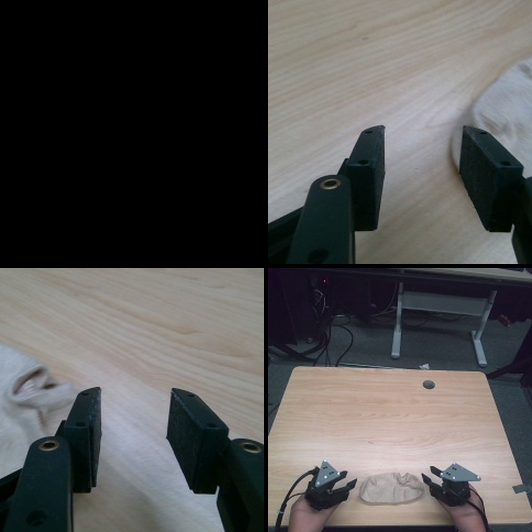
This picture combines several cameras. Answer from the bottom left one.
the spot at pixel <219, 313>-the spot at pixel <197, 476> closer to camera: The spot at pixel <197, 476>
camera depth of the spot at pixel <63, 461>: 6.2 centimeters
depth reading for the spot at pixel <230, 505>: 6.7 centimeters
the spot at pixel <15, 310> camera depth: 23.8 centimeters
